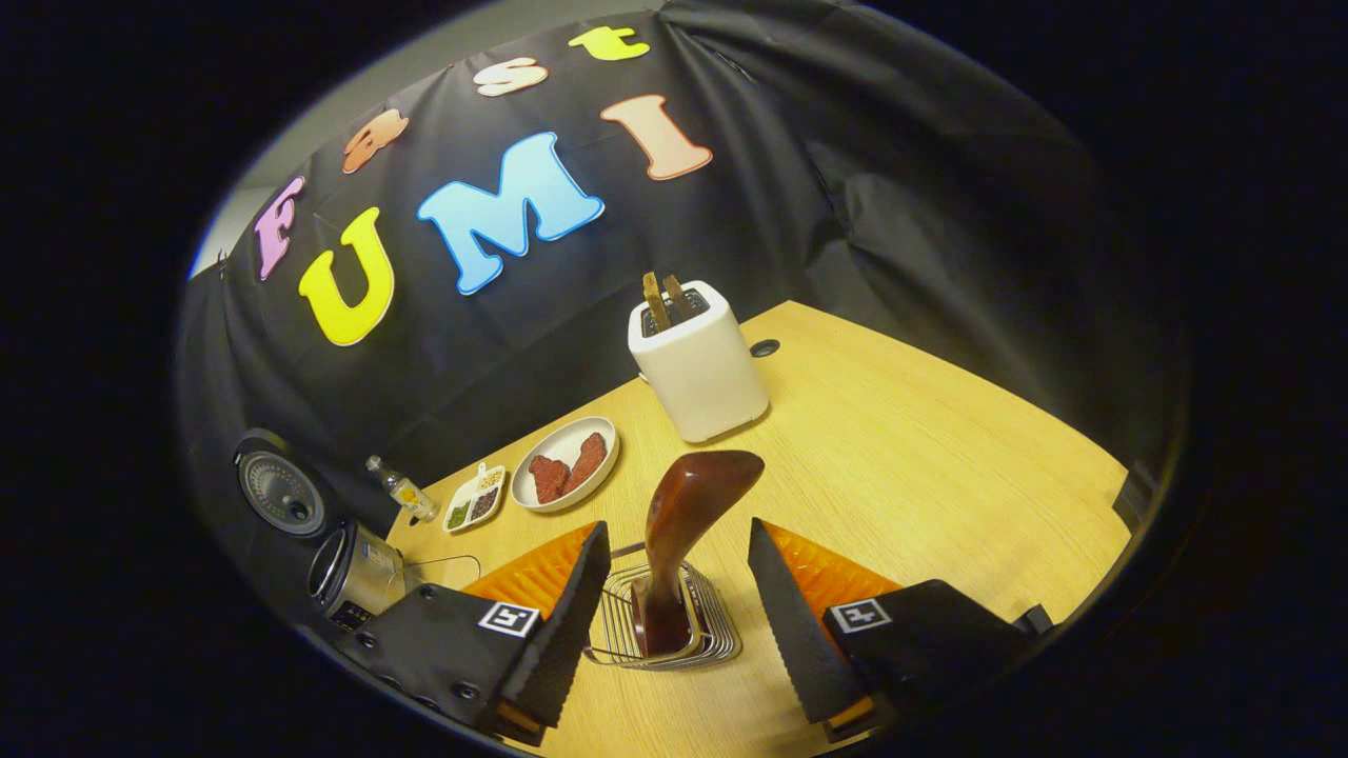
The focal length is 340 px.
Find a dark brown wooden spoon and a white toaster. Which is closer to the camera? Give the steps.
Dark brown wooden spoon: at (681, 525), depth ≈ 10.6 cm
White toaster: at (698, 362), depth ≈ 33.3 cm
Comparison: 10.6 < 33.3
Closer: dark brown wooden spoon
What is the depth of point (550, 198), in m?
0.539
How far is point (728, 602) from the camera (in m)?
0.208
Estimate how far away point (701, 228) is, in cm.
62.9
